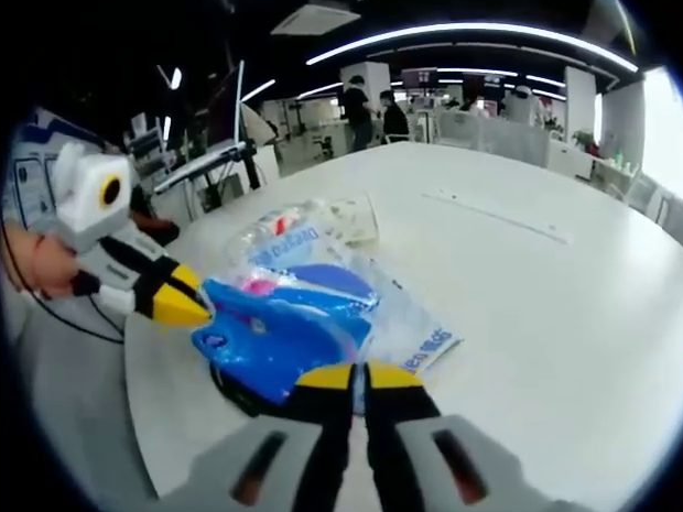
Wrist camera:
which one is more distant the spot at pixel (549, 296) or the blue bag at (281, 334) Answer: The spot at pixel (549, 296).
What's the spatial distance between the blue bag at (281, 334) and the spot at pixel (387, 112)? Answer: 3049 mm.
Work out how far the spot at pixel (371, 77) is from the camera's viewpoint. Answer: 4419 mm.
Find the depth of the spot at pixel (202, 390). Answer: 159 mm.
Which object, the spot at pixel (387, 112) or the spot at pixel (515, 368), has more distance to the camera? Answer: The spot at pixel (387, 112).
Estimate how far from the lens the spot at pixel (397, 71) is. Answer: 4427 mm.
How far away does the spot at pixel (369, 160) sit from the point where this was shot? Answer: 714 mm.
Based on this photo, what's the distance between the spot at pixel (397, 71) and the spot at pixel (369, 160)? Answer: 5964 mm.
